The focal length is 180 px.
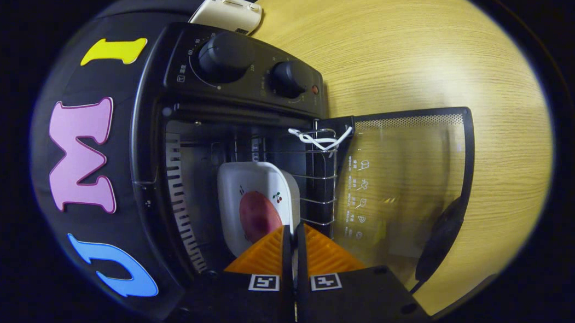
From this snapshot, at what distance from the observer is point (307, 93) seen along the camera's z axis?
15.6 cm

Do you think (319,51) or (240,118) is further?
(319,51)

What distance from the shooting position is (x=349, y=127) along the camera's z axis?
0.16 meters

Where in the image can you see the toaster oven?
(170, 133)

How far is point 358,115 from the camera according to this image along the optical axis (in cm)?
18.5

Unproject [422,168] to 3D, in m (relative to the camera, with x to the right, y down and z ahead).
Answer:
(0.134, 0.009, 0.142)

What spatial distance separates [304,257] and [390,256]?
0.15 metres

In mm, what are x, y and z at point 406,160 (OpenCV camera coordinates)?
(119, 0, 152)

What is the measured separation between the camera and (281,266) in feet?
0.28

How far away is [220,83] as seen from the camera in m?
0.10

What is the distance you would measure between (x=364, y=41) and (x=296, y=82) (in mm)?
137

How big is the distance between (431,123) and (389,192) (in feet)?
0.31

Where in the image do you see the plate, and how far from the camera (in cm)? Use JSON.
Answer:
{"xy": [247, 186], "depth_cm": 20.0}

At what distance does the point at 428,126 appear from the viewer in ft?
0.43

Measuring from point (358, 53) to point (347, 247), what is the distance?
0.939ft

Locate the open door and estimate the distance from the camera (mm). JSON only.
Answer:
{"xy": [405, 181], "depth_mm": 155}

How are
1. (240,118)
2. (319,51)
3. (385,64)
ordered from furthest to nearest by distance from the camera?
1. (319,51)
2. (385,64)
3. (240,118)

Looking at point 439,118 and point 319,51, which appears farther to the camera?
point 319,51

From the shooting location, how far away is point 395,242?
16.3 centimetres

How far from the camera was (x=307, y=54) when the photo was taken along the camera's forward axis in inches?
8.54
